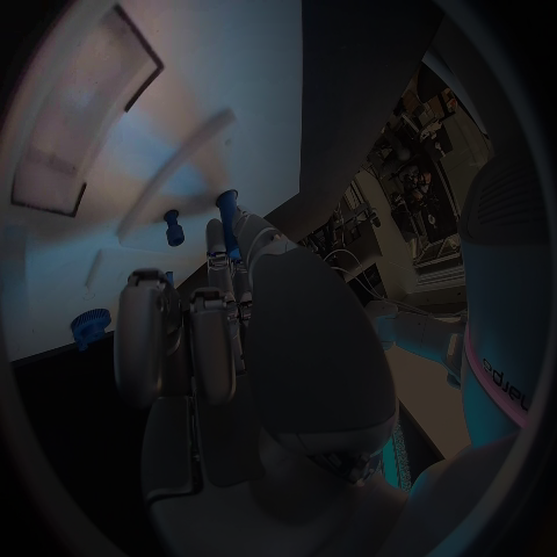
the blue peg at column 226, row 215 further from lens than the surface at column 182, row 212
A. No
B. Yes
B. Yes
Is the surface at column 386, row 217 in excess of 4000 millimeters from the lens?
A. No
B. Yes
A. No
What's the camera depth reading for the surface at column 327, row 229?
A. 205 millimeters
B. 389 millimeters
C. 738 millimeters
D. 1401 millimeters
C. 738 millimeters
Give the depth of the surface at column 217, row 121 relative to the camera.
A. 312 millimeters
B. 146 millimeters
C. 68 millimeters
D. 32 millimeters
C. 68 millimeters
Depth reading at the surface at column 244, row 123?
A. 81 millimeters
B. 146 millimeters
A. 81 millimeters
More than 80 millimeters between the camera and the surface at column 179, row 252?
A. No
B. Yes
B. Yes
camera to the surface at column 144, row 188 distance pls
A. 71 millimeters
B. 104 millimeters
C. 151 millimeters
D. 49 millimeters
A. 71 millimeters
